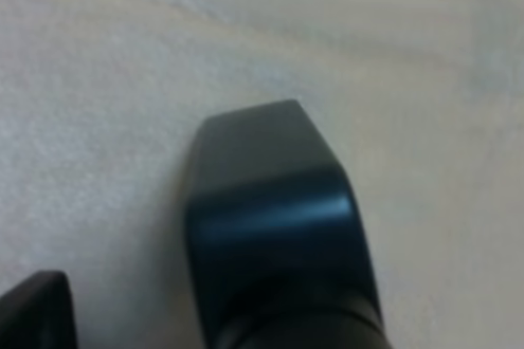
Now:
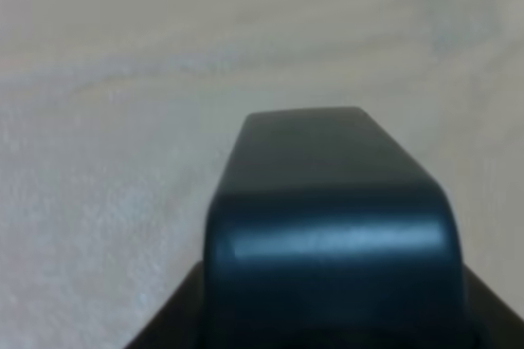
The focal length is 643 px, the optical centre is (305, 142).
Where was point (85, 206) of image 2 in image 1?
[2, 123]
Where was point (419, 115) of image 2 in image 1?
[423, 152]
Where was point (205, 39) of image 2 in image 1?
out of view
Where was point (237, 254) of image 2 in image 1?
moved
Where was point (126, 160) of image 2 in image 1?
[70, 86]
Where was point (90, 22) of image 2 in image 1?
out of view
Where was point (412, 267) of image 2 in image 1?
on the gripper
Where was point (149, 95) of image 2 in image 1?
[124, 20]
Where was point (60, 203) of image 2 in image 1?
out of view
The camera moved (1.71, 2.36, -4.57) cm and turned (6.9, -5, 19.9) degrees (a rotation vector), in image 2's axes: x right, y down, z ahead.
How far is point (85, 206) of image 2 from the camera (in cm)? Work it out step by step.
Same point in image 1: (2, 123)
Lens distortion: small
Corrected for the turn = (2, 123) rotated by (-6.9, 5, -19.9) degrees = (88, 291)
Parallax in y = 291 - 206 = 85 px
Pixels from centre = 291 - 142 = 149 px
Depth = (focal length * move down - pixels from centre * move ahead) / parallax = (643 * 2.36 - 149 * (-4.57)) / 85 = (1517.48 - (-680.93)) / 85 = 2198.41 / 85 = 25.9 cm
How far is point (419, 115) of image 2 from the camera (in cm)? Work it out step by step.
Same point in image 1: (423, 152)
Lens distortion: small
Corrected for the turn = (423, 152) rotated by (-6.9, 5, -19.9) degrees = (492, 178)
Parallax in x = 492 - 419 = 73 px
Pixels from centre = 492 - 305 = 187 px
Depth = (focal length * move right - pixels from centre * move ahead) / parallax = (643 * 1.71 - 187 * (-4.57)) / 73 = (1099.53 - (-854.59)) / 73 = 1954.12 / 73 = 26.8 cm
